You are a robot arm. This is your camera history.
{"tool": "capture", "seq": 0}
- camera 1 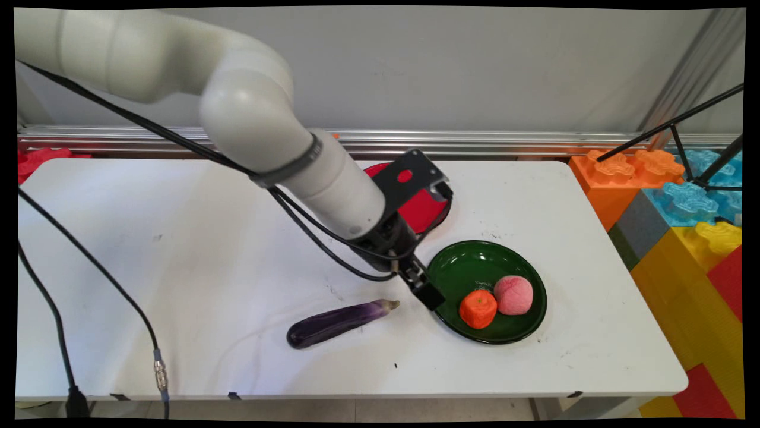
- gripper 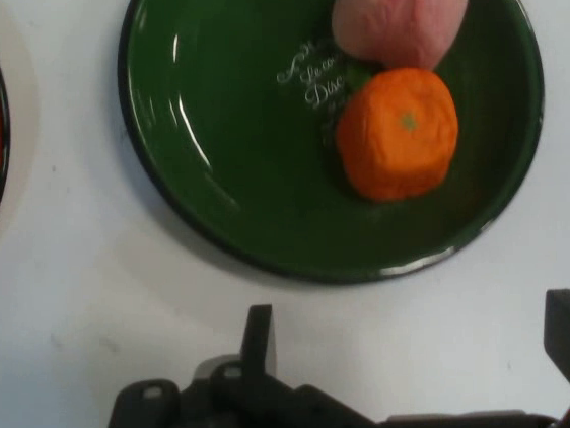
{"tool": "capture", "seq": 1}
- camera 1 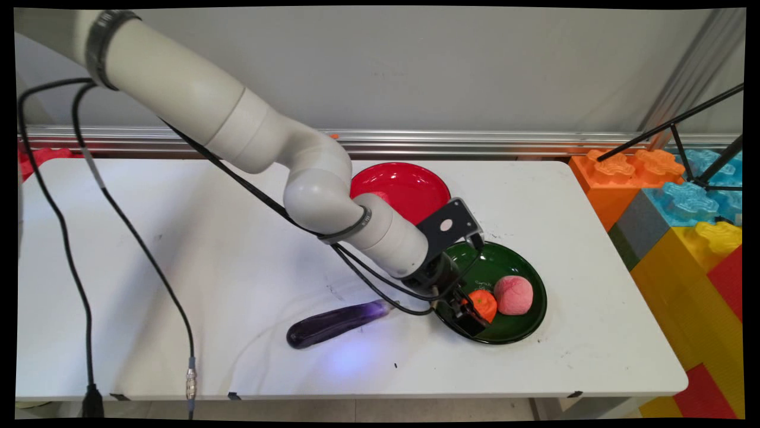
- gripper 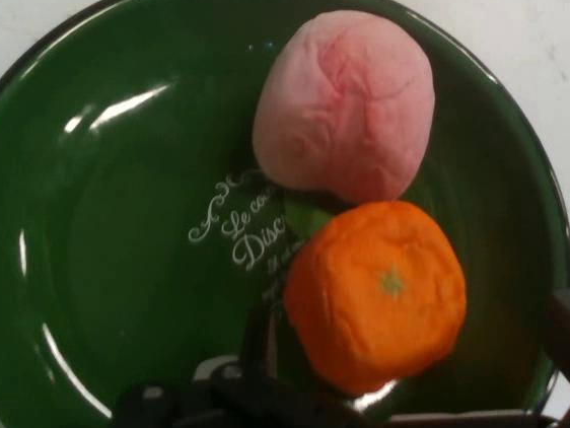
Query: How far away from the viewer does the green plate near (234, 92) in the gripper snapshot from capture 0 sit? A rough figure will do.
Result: 34 centimeters
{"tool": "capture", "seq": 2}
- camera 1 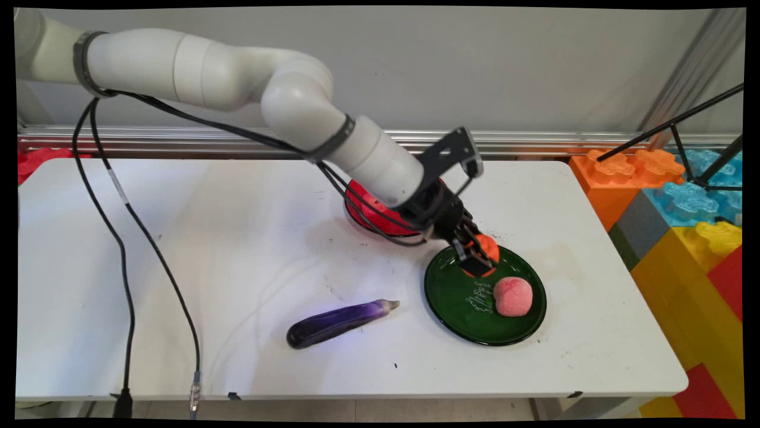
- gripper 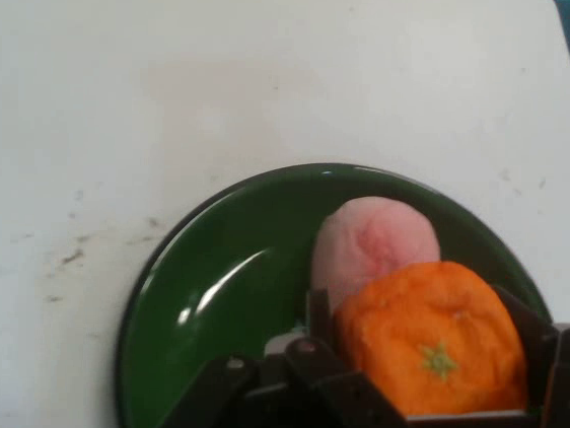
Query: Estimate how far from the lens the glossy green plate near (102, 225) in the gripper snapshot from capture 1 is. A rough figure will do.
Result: 24 centimeters
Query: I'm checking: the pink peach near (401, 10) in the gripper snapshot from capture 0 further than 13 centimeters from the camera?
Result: Yes
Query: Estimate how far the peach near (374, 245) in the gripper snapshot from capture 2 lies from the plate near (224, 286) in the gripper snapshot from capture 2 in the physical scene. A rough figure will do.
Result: 9 centimeters
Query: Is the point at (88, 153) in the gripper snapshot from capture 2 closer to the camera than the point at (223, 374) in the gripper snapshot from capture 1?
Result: No
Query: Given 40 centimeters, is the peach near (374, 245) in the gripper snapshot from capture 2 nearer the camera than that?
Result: Yes
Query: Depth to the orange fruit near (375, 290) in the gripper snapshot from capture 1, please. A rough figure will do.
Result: 19 centimeters
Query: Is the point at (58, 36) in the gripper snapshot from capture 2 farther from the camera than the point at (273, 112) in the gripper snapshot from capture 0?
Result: Yes
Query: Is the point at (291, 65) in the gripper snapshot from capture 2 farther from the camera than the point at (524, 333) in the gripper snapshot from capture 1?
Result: Yes
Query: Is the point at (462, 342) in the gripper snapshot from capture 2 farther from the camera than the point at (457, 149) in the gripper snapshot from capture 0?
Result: No
